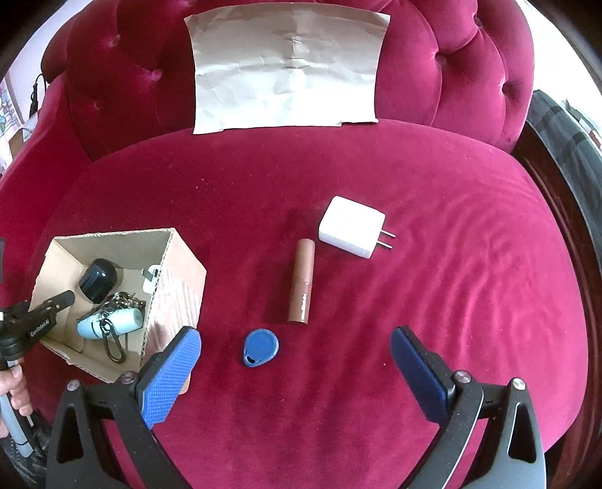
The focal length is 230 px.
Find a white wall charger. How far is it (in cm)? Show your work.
Position in the image: (352, 226)
Opposite edges: (349, 252), (367, 206)
Span in pixels = √((367 − 349)² + (252 − 206)²) = 49 px
Real span ≈ 4.5 cm
Depth = focal length × real span ÷ span in pixels = 230 × 4.5 ÷ 49 = 21.1 cm
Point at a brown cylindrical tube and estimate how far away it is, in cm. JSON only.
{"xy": [306, 246], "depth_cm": 19.9}
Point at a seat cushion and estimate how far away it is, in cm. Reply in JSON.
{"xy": [477, 269], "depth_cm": 19.3}
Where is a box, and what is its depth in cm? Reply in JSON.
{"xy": [174, 302], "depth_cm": 14.8}
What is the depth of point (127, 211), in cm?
25.7
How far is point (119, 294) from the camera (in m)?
0.184
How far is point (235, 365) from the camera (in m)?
0.172
